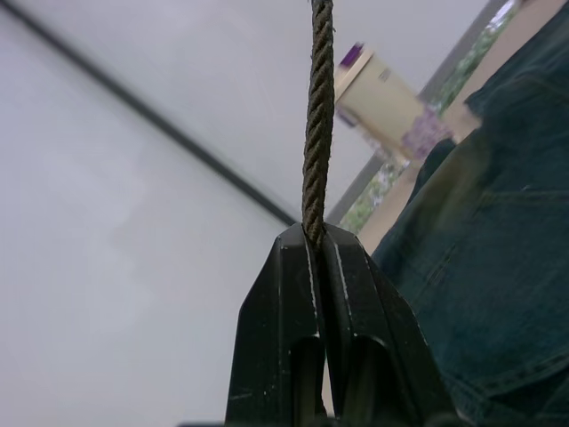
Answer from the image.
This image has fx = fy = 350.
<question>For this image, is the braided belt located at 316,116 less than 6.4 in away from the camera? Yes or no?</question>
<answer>Yes</answer>
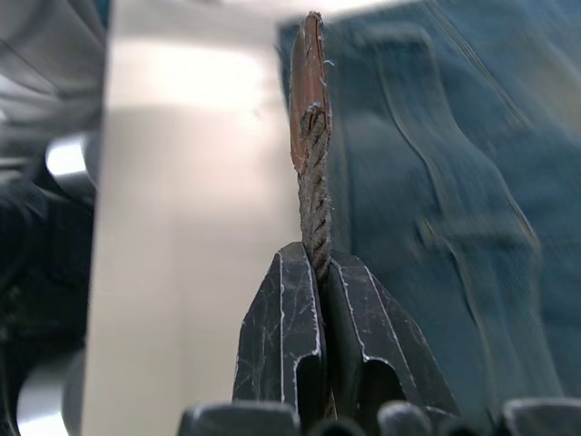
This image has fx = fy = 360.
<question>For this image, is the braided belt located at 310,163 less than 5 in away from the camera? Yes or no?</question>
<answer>Yes</answer>
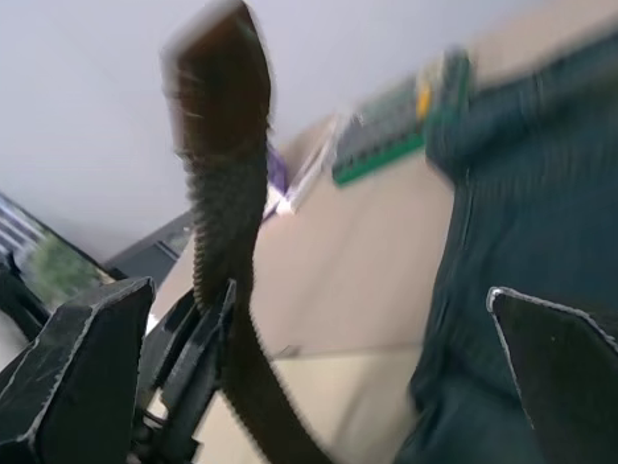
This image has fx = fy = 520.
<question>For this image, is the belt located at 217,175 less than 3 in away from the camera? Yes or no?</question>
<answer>No</answer>
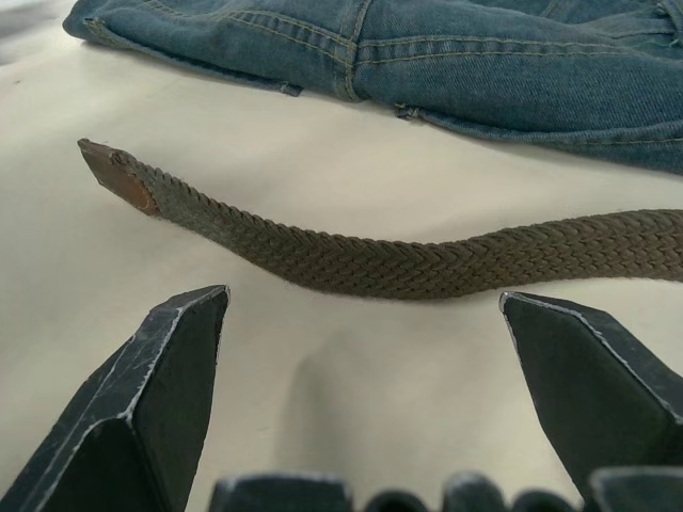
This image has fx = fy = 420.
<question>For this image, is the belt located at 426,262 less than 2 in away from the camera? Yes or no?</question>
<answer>No</answer>
